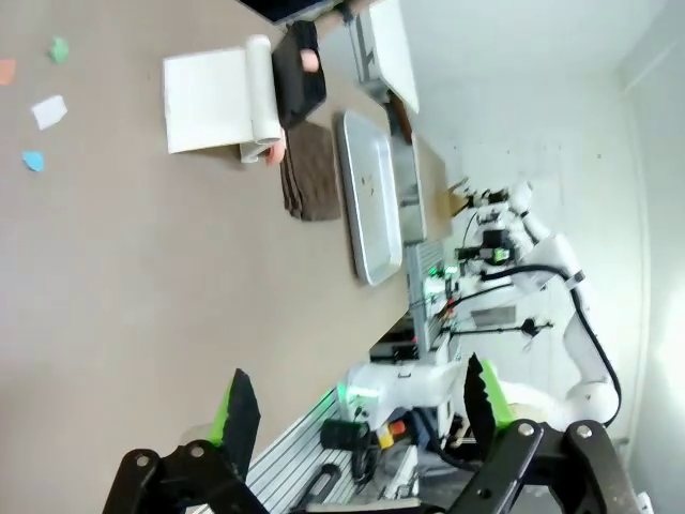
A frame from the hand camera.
How much farther off is the point at <661, 348> than the point at <36, 217> in cm? Digits only. Answer: 234
How much farther off is the point at <427, 352> than the point at <208, 322> in cm? Digits only. Answer: 199
How much farther off is the point at <619, 200> than the point at <651, 95> in cm? Digits only. Answer: 78
At what distance from the camera does the point at <649, 201> appear in cm? Digits only. Answer: 276
Between the point at <651, 95> and the point at <649, 201>, how far is it in cm? Digits only. Answer: 99
